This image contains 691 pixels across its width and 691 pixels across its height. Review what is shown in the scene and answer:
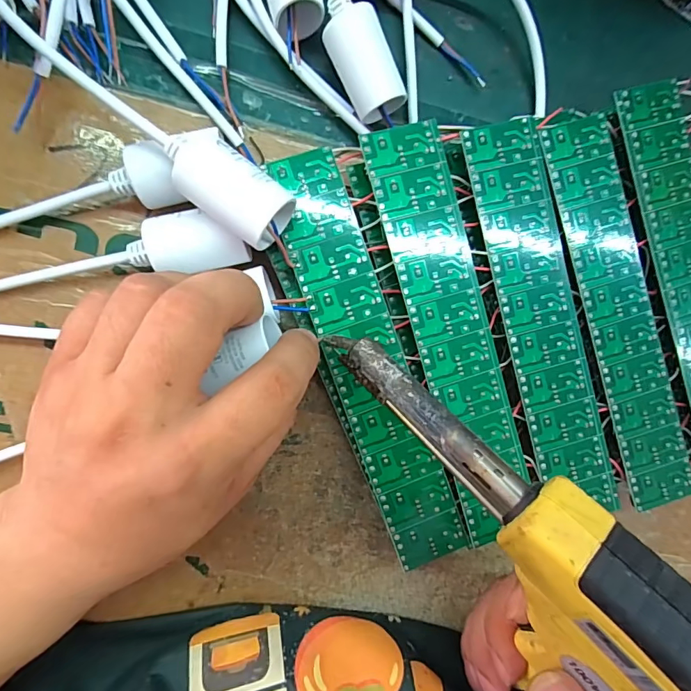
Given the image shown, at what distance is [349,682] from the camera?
195mm

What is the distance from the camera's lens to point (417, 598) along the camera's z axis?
23.9cm

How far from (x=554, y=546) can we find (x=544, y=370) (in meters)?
0.11

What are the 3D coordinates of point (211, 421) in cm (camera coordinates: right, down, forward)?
(-4.4, 2.5, 14.3)

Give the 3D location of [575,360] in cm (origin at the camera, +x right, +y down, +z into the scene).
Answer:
(11.7, 0.8, 21.5)

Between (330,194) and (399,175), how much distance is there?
34 mm

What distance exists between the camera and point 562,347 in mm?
215

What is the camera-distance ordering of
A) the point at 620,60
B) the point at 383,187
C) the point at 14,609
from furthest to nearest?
the point at 620,60
the point at 383,187
the point at 14,609

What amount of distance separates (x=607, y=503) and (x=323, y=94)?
256mm

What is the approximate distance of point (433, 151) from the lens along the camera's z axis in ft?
0.68

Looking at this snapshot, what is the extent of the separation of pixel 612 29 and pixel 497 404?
0.23m

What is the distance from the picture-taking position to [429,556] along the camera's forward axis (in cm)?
20.9

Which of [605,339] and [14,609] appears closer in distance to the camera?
[14,609]

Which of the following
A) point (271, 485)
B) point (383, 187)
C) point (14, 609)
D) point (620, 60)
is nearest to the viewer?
point (14, 609)

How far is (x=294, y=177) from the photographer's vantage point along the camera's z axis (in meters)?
0.20

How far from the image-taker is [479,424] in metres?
0.21

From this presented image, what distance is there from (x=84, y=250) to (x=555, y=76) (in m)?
0.27

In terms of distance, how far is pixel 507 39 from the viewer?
245mm

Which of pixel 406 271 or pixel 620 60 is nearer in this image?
pixel 406 271

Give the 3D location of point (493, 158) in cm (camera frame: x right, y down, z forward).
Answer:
(7.2, -9.1, 21.2)

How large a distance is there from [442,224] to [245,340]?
0.352 feet

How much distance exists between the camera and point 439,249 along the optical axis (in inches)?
8.14
